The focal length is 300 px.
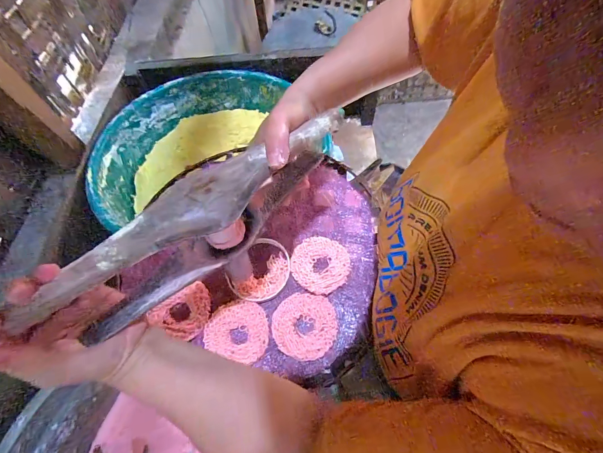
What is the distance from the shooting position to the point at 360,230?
0.433 metres

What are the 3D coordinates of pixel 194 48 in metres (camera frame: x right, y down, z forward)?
(-0.586, -0.972, 1.633)

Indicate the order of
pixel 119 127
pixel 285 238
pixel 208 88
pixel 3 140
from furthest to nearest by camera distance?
1. pixel 208 88
2. pixel 119 127
3. pixel 3 140
4. pixel 285 238

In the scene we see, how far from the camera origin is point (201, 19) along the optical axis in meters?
1.471

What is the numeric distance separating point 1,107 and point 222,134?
1.135 ft

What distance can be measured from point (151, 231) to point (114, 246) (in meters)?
0.028

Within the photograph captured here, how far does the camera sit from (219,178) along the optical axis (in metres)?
0.265

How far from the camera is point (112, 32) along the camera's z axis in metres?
0.813

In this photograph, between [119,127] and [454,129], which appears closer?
[454,129]

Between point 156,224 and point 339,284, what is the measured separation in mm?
235

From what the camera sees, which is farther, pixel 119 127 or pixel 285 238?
pixel 119 127

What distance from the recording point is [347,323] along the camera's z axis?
1.221ft

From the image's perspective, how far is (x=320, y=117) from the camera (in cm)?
31.3

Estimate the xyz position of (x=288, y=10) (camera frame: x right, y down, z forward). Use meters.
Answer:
(-0.053, -0.883, 1.220)

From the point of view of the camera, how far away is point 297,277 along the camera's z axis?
0.396m

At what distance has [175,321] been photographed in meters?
0.378

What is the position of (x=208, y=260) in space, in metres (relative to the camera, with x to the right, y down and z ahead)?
(-0.092, 0.034, 0.296)

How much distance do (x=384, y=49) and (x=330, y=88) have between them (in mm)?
80

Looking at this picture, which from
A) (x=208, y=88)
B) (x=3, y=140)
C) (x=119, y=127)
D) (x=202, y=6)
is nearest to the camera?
(x=3, y=140)

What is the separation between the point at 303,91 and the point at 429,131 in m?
1.602

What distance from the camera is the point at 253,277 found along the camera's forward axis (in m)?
0.400

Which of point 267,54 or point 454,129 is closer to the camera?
point 454,129

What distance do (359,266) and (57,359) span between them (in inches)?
12.88
